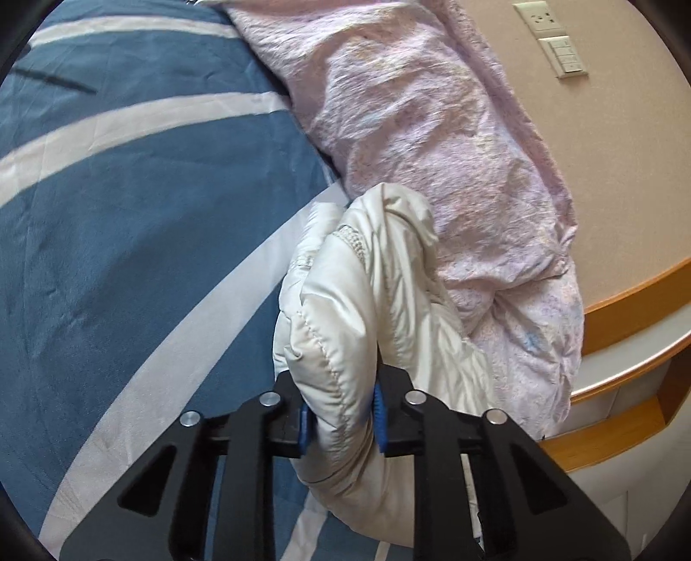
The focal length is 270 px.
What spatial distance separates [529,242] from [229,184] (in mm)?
383

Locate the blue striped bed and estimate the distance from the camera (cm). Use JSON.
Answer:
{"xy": [129, 258], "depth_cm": 9.5}

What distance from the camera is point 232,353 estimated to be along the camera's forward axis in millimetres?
131

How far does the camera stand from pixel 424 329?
0.149 meters

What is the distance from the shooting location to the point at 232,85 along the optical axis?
0.188 meters

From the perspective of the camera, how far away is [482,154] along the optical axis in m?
0.271

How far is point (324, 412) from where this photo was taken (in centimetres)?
8.2

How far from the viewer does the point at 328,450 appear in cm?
8.5

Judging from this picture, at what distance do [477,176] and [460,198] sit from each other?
0.129ft

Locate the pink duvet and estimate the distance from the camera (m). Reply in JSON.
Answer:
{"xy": [432, 129], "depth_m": 0.253}

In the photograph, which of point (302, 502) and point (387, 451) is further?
point (302, 502)

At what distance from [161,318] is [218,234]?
0.207ft

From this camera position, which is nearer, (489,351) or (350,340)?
(350,340)

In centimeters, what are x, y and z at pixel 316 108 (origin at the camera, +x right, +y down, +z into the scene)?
(-3.2, -19.2, 25.2)

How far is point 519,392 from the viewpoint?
16.04 inches

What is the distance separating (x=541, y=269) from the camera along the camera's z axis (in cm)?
32.9

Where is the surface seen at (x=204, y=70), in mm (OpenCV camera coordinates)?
(-126, -189, 159)

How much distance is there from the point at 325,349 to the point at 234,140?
0.179 metres

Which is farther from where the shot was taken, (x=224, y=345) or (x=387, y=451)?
(x=224, y=345)
